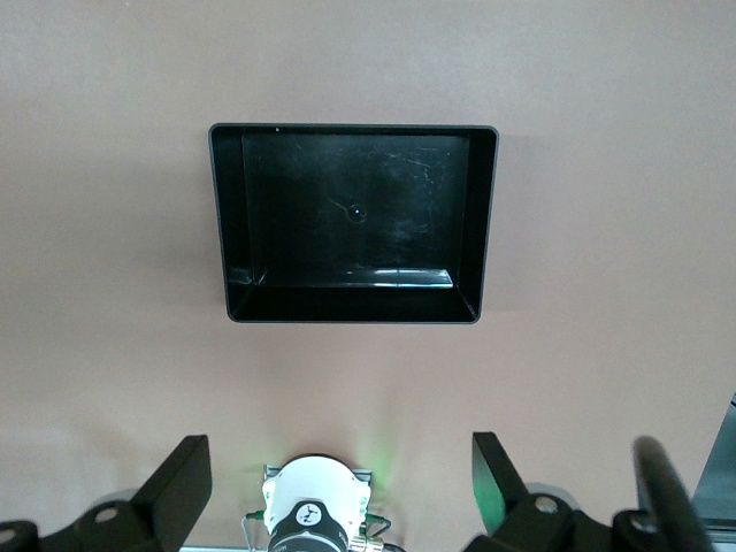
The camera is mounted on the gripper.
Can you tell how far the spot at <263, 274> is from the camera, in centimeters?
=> ~65.7 cm
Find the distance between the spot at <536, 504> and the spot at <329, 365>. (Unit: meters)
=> ~0.618 m
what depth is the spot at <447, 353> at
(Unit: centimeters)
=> ~69.7 cm
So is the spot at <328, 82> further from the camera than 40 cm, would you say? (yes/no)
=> Yes
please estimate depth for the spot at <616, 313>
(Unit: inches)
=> ~26.3 in
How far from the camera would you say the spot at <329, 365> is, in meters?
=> ~0.707 m
